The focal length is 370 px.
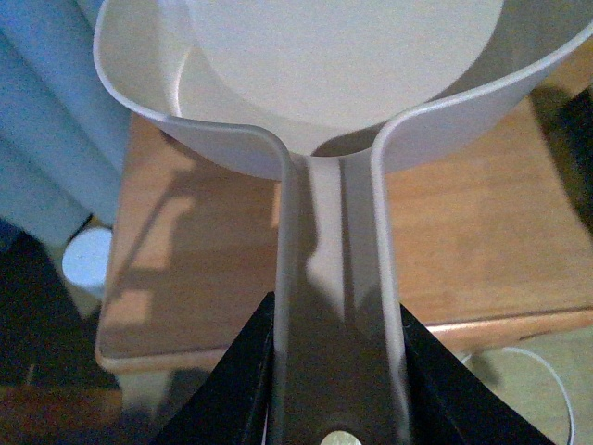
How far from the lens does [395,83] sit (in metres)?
0.179

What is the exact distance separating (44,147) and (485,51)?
1.812 ft

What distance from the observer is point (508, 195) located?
0.896 ft

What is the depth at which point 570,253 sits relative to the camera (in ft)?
0.821

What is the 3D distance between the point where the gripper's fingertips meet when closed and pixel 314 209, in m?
0.028

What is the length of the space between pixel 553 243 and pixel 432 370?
23.9 cm

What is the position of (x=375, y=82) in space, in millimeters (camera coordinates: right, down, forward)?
(39, -71, 181)

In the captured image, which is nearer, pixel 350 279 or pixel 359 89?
pixel 350 279

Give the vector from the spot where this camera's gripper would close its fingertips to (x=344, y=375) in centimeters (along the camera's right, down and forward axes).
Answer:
(0.3, 1.3, -1.4)

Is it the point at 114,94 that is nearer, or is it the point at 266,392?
the point at 266,392

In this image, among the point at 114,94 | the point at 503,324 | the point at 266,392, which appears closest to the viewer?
the point at 266,392

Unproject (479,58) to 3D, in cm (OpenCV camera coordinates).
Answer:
(8.7, -8.0, 17.4)

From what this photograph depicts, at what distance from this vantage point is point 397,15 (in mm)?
186

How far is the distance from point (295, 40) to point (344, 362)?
0.170 meters

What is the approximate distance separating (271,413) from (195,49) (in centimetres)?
19.9

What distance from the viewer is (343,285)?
10.1 centimetres

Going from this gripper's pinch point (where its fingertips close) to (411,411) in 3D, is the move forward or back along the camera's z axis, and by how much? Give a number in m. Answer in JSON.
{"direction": "back", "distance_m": 0.028}

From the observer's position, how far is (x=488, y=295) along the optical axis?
0.242 m

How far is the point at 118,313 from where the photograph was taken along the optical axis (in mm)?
259

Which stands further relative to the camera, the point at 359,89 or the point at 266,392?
the point at 359,89

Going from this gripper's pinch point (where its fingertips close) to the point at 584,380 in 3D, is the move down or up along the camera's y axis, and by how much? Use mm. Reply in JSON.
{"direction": "down", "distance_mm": 223}

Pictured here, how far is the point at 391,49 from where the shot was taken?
18.4cm

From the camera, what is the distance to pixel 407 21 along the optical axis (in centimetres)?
18.5

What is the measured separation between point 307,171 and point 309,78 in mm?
94

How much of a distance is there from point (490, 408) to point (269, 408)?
0.039 metres

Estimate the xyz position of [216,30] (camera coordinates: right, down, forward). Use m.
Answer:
(-0.044, -0.110, 0.205)

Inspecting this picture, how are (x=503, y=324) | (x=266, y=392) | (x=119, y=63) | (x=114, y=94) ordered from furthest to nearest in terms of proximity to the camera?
(x=503, y=324) > (x=119, y=63) > (x=114, y=94) > (x=266, y=392)
